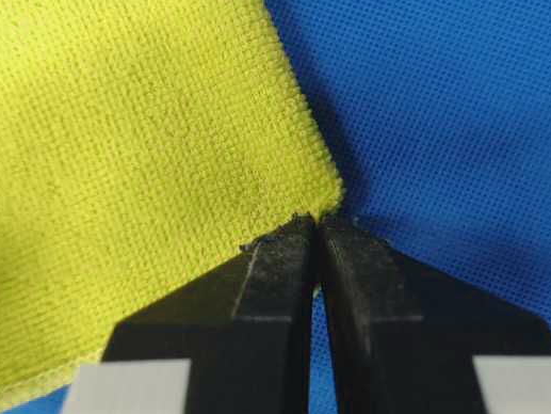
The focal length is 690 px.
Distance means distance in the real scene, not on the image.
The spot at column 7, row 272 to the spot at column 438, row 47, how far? 11.8 cm
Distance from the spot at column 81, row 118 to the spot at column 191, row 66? 2.9 cm
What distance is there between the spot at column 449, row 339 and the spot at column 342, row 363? 4.0 cm
